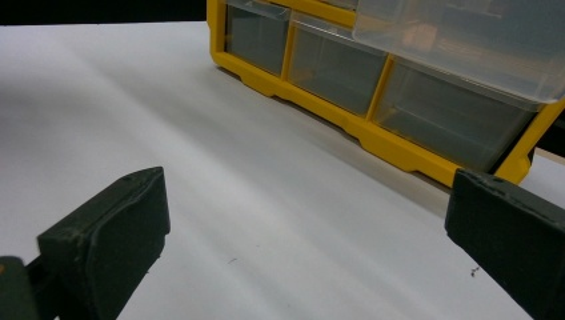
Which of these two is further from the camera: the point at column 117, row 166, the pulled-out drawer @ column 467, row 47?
The point at column 117, row 166
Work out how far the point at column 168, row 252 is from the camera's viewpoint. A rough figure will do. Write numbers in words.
Seventeen centimetres
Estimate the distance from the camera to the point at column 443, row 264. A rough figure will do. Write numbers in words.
Twenty centimetres
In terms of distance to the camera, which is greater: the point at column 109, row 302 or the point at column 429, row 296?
The point at column 429, row 296
